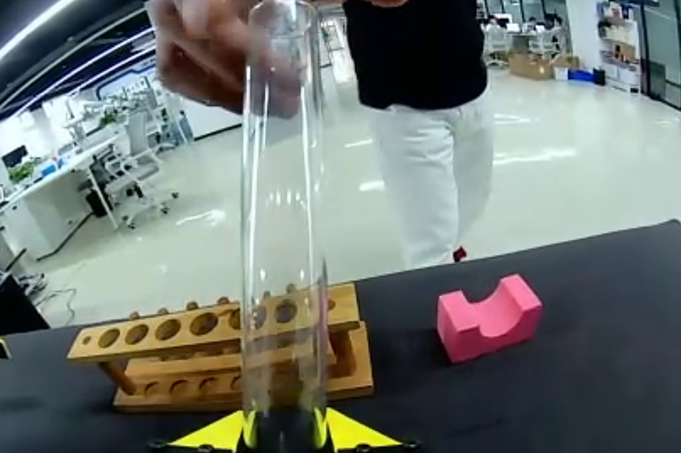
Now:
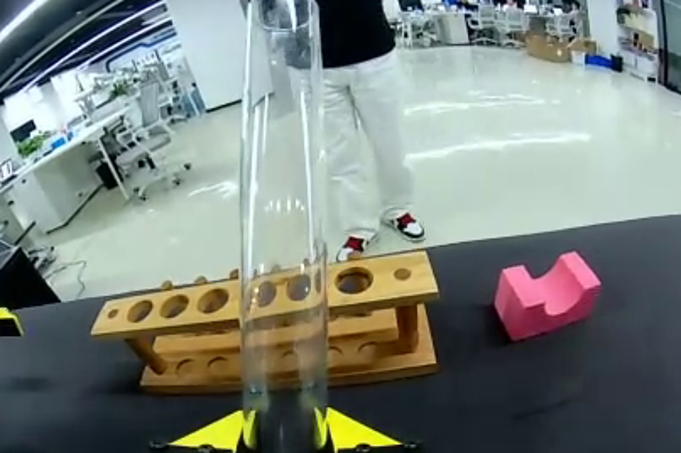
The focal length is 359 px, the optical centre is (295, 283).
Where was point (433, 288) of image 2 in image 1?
[355, 317]
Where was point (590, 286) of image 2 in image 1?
[530, 307]
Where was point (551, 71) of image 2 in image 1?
[534, 89]
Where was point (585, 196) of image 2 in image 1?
[567, 213]
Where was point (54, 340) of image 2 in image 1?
[40, 363]
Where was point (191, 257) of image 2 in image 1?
[179, 284]
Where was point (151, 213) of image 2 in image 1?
[139, 242]
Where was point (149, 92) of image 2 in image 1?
[137, 120]
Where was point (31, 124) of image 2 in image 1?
[22, 149]
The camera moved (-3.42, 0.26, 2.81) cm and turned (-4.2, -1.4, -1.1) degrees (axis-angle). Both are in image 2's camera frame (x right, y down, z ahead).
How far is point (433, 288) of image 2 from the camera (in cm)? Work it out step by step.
Match in image 1: (355, 317)
Lens distortion: too large to triangulate
Depth by eye ≈ 18.4 cm
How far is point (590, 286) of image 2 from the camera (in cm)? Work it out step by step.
Match in image 1: (530, 307)
Lens distortion: too large to triangulate
Depth by eye ≈ 19.7 cm
